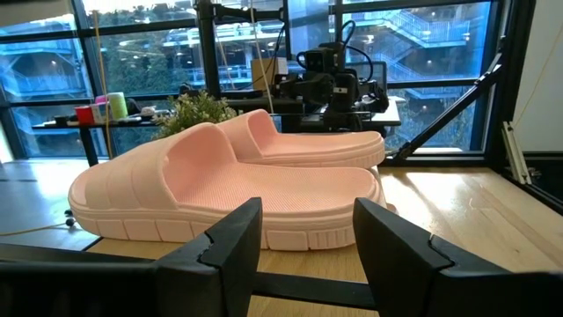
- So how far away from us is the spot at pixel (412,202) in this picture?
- Its depth is about 0.59 meters.
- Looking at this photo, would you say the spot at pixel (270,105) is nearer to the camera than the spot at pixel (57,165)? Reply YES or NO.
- YES
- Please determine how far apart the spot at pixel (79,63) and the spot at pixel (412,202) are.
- Approximately 3.89 meters.
